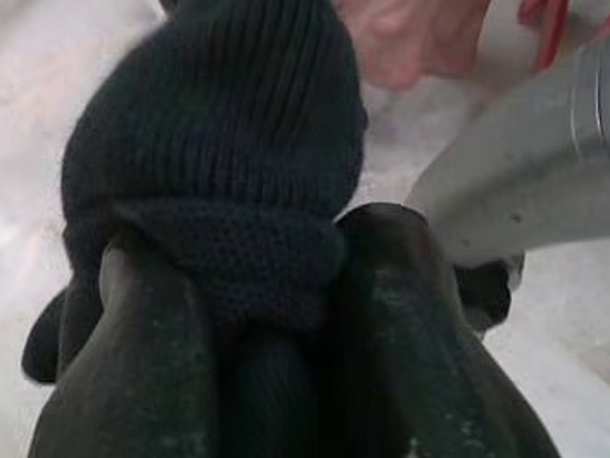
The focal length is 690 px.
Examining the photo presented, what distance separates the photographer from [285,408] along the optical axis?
0.238 feet

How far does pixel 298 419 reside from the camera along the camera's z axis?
2.87 inches

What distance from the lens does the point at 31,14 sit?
91.7cm

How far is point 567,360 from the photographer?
0.890 m

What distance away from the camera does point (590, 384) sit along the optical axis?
0.886m

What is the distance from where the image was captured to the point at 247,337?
0.251 ft

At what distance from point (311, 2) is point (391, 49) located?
733mm

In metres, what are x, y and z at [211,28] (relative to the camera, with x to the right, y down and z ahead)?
(-0.011, -0.024, 0.083)

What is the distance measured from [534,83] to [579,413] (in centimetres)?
62.2

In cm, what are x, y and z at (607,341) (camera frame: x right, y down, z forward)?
(36.7, 13.8, 91.0)

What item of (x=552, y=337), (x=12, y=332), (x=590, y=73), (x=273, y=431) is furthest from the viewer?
(x=552, y=337)

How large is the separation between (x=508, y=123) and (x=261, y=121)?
30.5 centimetres

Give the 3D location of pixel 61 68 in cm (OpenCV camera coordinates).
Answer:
(-32.5, -21.6, 89.5)

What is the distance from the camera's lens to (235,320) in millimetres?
75

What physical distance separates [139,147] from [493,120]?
321 mm

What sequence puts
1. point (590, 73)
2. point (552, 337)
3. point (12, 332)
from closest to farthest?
point (590, 73), point (12, 332), point (552, 337)

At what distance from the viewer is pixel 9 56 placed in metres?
0.887

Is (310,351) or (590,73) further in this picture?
(590,73)

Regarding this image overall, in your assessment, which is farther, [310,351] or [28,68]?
[28,68]

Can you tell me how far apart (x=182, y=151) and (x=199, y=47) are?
1.4 cm

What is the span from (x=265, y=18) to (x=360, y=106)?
18 mm

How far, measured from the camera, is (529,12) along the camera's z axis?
3.669 ft

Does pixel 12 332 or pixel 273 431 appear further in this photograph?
pixel 12 332
